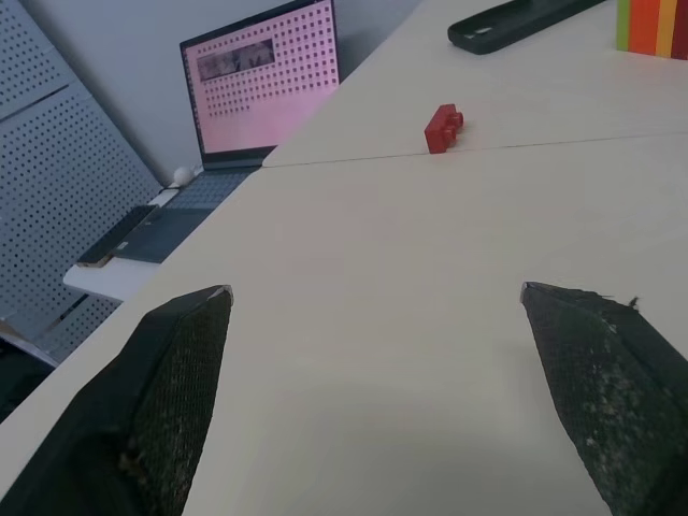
(1) What is the direct line distance between the small red block located at (x=443, y=128) and pixel (x=328, y=37) in cm?
Solution: 52.3
(2) Please identify which of the small red block located at (x=443, y=128) and pixel (x=328, y=37) is nearest the camera.
Solution: small red block located at (x=443, y=128)
(3) Depth order question: does the laptop located at (x=254, y=86) come after pixel (x=406, y=168) going away from the camera?
Solution: Yes
(4) Need depth of pixel (x=282, y=167) from the camera. (in cm)
Solution: 37.4
(5) Estimate the distance between the camera and pixel (x=306, y=98). (in cm)
Solution: 79.1
(6) does the camera sit more than 200 cm from pixel (x=237, y=47)
Solution: No
